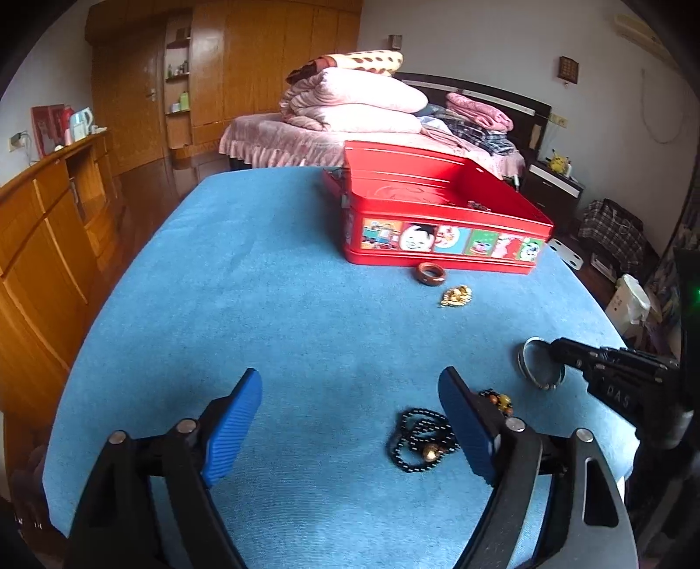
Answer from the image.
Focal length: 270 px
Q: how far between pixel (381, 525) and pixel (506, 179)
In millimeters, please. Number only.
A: 2197
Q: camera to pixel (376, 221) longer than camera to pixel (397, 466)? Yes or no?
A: yes
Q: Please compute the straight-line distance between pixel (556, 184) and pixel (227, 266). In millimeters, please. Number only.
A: 2216
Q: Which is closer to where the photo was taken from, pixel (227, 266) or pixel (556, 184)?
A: pixel (227, 266)
